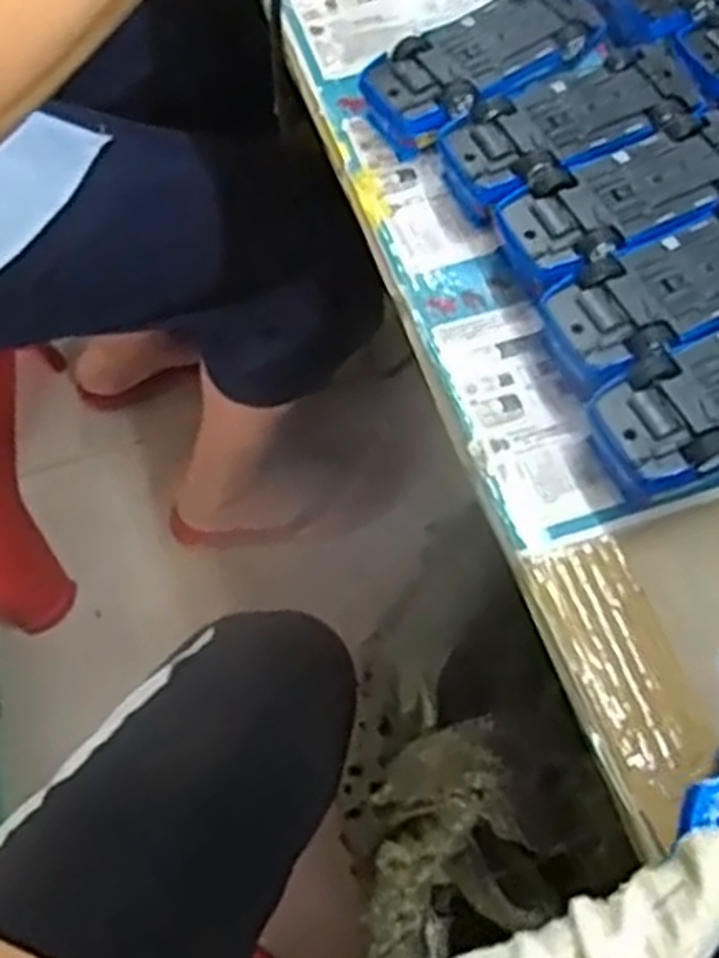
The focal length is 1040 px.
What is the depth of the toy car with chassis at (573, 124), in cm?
52.0
